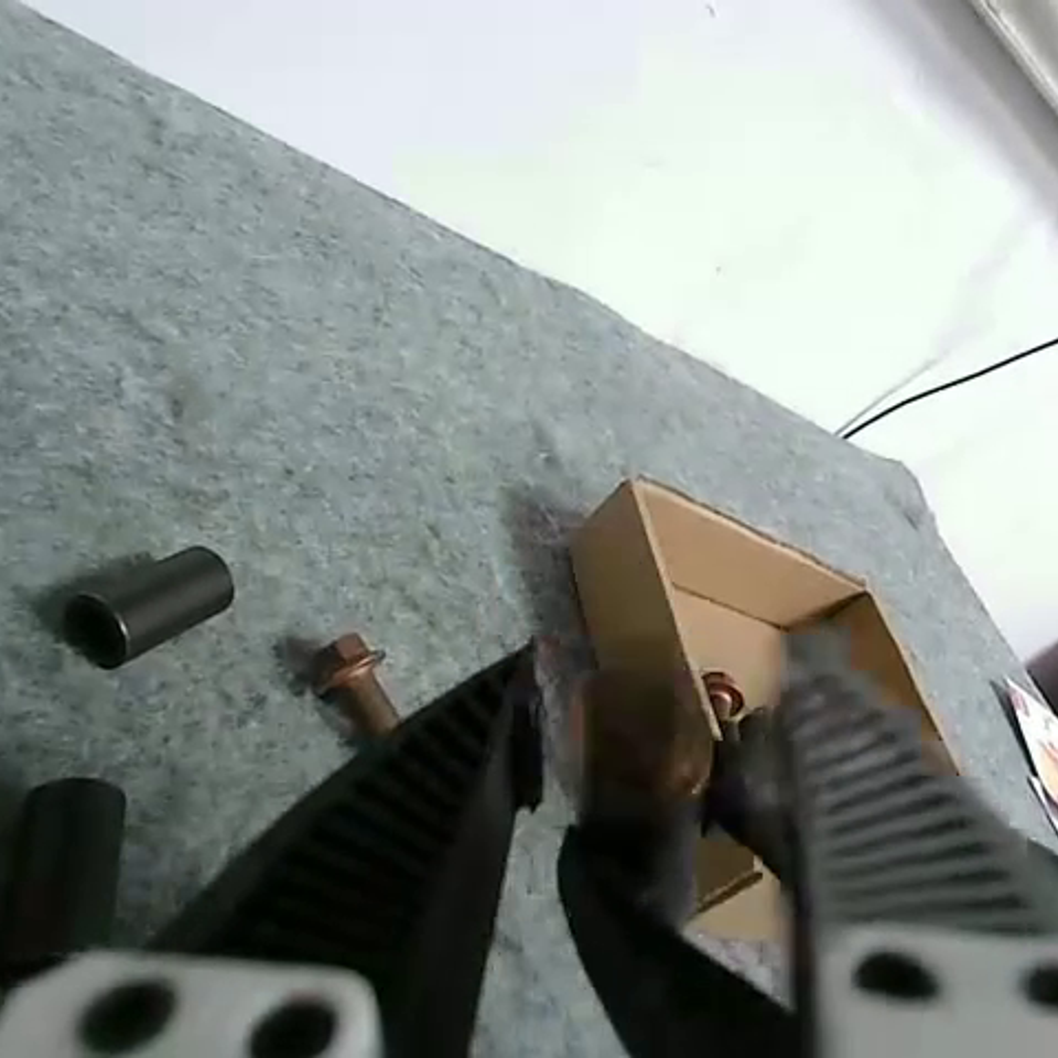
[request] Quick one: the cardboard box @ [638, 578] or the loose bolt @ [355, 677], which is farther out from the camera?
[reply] The cardboard box
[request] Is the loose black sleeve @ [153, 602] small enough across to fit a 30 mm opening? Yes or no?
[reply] Yes
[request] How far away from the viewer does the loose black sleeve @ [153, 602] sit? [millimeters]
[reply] 221 mm
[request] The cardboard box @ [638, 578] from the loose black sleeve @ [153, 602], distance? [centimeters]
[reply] 16.1 cm
